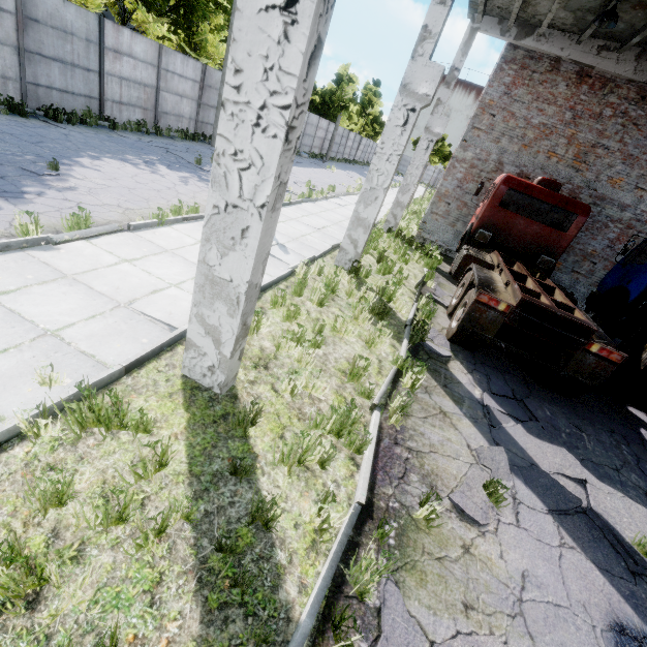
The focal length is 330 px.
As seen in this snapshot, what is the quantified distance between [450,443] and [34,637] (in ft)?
14.3

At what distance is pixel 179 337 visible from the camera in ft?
14.8

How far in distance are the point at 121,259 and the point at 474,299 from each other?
6.54 meters

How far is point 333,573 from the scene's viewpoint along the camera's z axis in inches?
105

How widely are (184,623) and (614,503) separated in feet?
18.2

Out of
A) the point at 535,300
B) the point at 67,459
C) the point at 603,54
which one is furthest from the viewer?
the point at 603,54

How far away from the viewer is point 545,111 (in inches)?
485

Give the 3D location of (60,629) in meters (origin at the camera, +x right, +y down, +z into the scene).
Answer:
(-1.62, 1.88, 2.05)

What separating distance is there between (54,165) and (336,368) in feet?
28.6

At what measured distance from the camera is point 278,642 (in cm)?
232

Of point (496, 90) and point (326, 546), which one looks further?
point (496, 90)

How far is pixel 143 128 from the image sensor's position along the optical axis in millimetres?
16090

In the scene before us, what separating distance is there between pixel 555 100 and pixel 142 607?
678 inches

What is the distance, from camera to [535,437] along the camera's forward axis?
210 inches

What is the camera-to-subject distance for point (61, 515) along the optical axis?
2531mm

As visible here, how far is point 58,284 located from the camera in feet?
15.5

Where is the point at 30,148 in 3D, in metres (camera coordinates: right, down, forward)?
(-7.94, -4.74, 9.02)

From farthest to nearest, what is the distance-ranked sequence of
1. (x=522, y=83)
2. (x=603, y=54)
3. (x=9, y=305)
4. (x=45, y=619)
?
(x=522, y=83) → (x=603, y=54) → (x=9, y=305) → (x=45, y=619)

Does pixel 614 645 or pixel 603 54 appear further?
pixel 603 54

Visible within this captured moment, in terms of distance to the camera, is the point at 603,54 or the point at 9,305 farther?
the point at 603,54

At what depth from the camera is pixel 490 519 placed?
12.2ft

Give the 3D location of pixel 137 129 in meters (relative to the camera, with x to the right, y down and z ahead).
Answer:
(-8.64, -9.02, 15.46)

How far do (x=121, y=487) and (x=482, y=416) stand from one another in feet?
16.6
